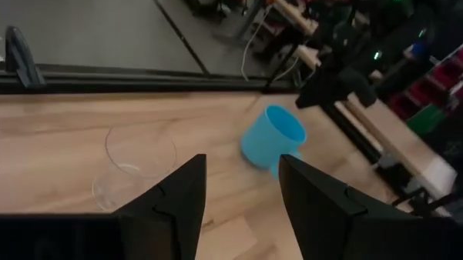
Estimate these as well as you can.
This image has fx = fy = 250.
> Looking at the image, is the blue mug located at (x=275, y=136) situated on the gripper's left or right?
Looks like right.
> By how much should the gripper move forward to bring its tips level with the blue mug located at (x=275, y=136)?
I'd say 26.8 centimeters.
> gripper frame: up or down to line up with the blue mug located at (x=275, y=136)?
It's down in the gripper's frame.
